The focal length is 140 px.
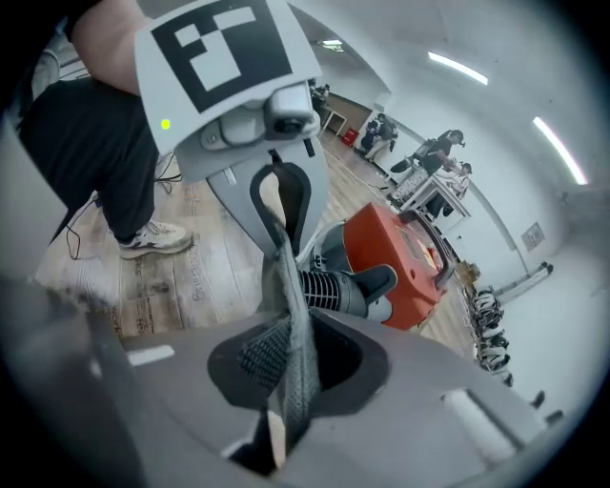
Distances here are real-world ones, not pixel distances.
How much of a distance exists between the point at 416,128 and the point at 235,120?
16.600 ft

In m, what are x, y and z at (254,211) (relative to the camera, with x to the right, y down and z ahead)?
(-0.041, -0.022, 0.112)

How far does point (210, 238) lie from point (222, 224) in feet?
0.288

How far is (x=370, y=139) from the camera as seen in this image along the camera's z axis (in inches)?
142.78

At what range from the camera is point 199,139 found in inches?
2.78

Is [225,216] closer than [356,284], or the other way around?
[356,284]

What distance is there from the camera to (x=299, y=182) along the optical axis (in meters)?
0.127

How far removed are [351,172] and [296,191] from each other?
222.9 centimetres

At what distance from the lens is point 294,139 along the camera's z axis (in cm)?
9.9

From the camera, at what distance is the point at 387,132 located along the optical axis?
10.009 feet

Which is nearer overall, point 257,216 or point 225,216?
point 257,216

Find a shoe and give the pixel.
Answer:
[152,236]

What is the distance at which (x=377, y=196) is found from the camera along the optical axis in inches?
73.84

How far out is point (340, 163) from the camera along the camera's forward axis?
2.072m

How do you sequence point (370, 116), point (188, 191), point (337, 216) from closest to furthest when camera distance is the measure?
point (188, 191), point (337, 216), point (370, 116)

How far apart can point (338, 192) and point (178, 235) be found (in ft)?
4.098

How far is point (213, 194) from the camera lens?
0.629 meters

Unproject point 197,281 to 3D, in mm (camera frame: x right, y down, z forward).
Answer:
(-347, 143, 397)
